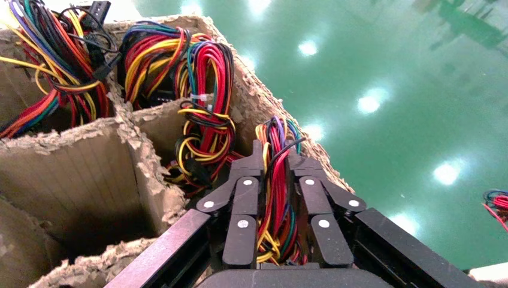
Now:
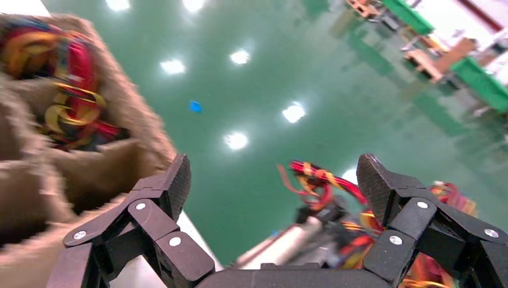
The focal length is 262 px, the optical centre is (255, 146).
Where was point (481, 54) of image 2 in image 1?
out of view
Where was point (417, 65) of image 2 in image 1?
out of view
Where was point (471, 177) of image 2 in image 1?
out of view
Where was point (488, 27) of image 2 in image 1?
out of view
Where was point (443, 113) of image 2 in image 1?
out of view
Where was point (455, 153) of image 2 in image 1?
out of view
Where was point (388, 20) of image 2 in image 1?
out of view
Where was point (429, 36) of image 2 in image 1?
out of view
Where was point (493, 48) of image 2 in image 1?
out of view
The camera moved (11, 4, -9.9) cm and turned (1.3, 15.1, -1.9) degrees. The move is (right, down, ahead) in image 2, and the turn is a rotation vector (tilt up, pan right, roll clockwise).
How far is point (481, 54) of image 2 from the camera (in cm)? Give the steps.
Same point in image 1: out of view, so can't triangulate
Depth by eye ≈ 440.3 cm
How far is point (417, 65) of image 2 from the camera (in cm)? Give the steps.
Same point in image 1: out of view, so can't triangulate
Depth by eye ≈ 484.5 cm
